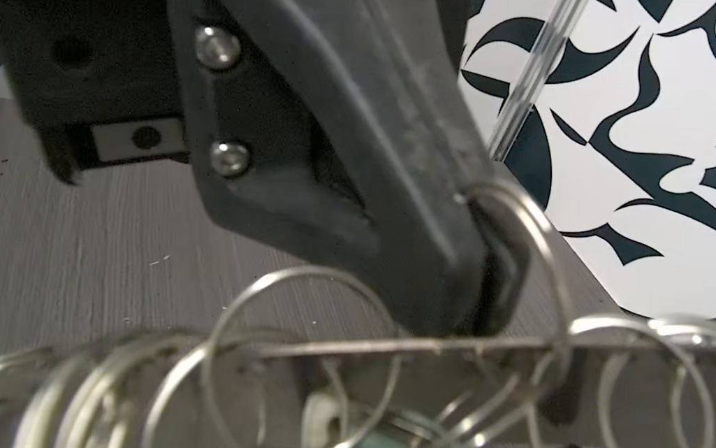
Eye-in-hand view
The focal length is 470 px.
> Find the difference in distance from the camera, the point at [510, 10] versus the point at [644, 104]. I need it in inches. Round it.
It's 4 inches farther away.
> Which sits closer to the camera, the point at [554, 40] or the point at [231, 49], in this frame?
That's the point at [231, 49].
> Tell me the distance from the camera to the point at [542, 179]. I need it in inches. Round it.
Roughly 30 inches.
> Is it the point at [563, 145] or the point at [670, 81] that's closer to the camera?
The point at [670, 81] is in front.
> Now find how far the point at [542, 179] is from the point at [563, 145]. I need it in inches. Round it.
About 3 inches.
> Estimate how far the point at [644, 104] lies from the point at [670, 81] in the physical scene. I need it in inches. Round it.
Somewhere around 2 inches.
